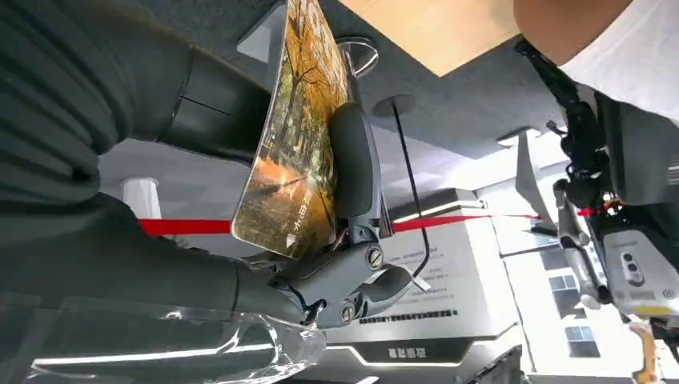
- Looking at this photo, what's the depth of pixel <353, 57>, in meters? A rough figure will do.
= 1.86
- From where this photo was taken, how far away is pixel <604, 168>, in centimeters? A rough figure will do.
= 178
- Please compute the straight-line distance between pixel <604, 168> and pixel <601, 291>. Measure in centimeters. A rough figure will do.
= 63
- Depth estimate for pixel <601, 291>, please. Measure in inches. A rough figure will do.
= 66
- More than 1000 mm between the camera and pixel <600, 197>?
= yep
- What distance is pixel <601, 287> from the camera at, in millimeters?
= 1677
